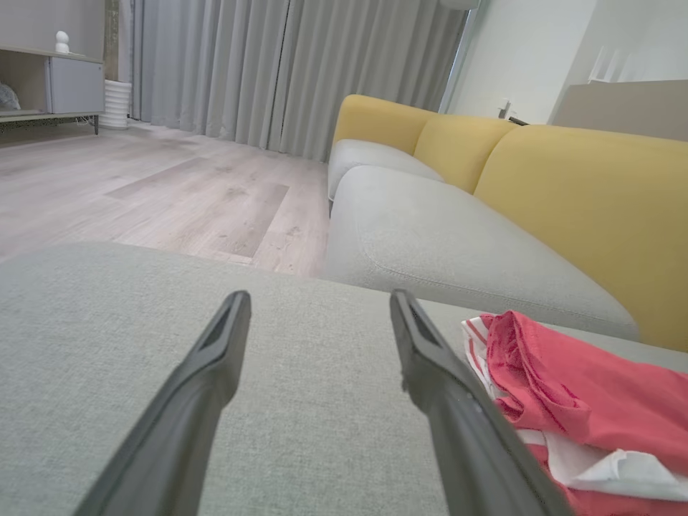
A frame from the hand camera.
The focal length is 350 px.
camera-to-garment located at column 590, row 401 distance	227 millimeters
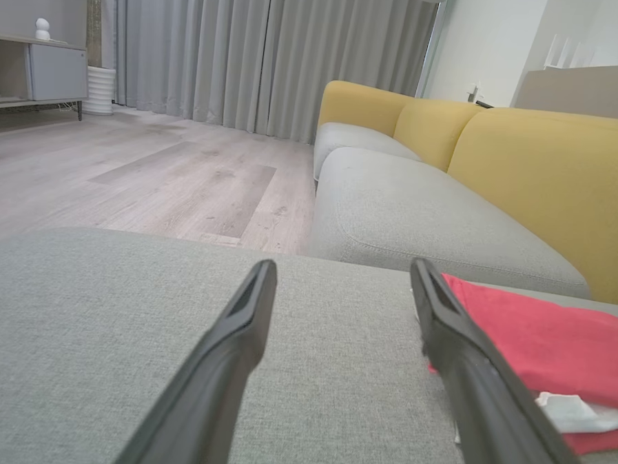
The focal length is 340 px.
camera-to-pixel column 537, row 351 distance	224 millimeters
